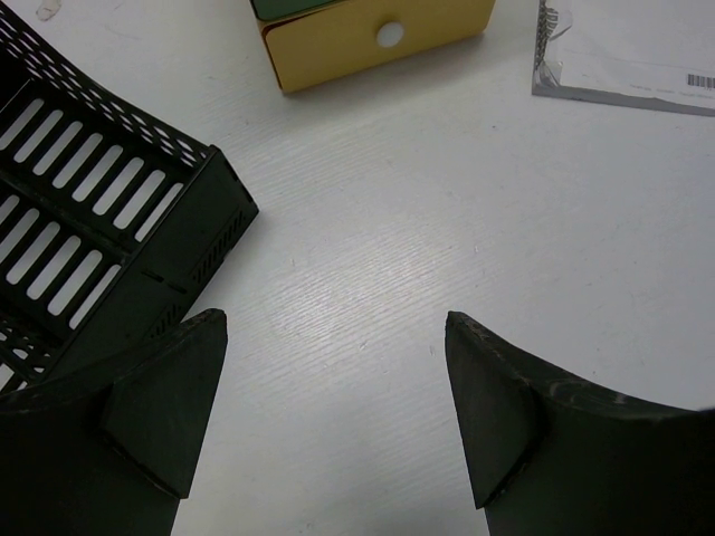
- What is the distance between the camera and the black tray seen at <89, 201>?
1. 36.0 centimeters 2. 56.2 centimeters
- 1.
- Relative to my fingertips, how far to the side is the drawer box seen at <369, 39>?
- right: 1.9 centimeters
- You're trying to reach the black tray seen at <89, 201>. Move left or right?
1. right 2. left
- 2.
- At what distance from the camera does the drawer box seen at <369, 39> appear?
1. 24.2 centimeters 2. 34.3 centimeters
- 2.
